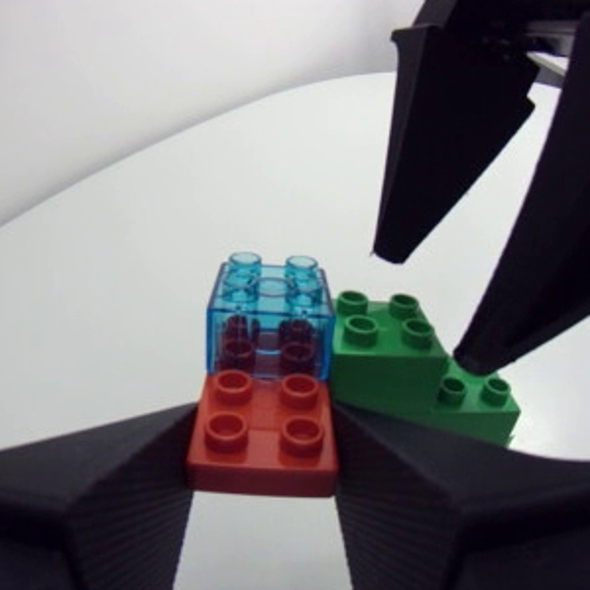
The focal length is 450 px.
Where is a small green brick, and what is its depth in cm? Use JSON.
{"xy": [388, 366], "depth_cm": 11.0}
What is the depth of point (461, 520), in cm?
3.7
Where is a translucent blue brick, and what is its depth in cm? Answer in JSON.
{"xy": [270, 307], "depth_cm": 11.0}
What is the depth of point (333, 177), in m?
0.495
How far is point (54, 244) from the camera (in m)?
0.484
